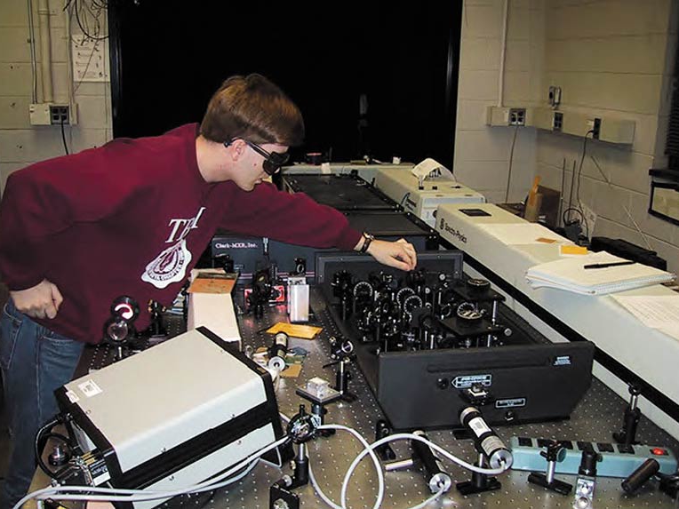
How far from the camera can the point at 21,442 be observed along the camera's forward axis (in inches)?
66.1

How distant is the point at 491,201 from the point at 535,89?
32.2 inches

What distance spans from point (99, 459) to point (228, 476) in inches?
10.9

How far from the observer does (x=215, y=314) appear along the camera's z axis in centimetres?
180

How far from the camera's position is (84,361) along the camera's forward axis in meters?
1.75

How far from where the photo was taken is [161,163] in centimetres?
157

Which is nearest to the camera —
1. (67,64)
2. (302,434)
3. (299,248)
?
(302,434)

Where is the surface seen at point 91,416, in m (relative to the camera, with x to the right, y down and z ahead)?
(-0.41, 0.27, 1.13)

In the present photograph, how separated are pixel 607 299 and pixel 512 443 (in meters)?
0.49

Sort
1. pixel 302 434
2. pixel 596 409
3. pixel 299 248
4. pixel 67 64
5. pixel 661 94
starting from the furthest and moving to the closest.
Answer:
pixel 67 64 → pixel 661 94 → pixel 299 248 → pixel 596 409 → pixel 302 434

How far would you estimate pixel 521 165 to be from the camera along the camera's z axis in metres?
4.86

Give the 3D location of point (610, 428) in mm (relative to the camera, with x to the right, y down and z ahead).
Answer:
(596, 384, 1523)

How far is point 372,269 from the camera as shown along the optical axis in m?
2.16

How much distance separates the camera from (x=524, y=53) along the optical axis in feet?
15.3

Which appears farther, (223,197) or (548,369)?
(223,197)

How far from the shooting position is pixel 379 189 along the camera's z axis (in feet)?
11.0

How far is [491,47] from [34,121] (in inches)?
116

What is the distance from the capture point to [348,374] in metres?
1.67

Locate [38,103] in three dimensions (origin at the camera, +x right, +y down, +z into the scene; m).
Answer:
(-1.81, -0.91, 4.13)

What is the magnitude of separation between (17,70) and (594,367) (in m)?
3.75

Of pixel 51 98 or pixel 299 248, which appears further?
pixel 51 98

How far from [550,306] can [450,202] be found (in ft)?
3.23

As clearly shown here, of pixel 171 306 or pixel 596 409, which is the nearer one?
pixel 596 409
